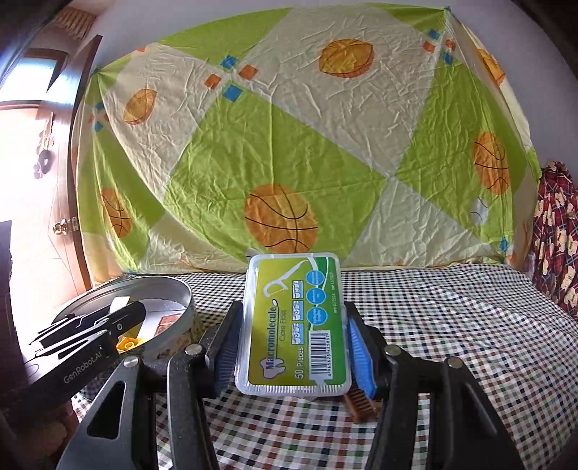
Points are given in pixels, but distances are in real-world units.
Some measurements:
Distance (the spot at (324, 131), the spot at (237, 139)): 7.3 inches
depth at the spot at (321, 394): 3.0 inches
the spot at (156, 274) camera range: 21.8 inches
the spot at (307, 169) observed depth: 16.8 inches
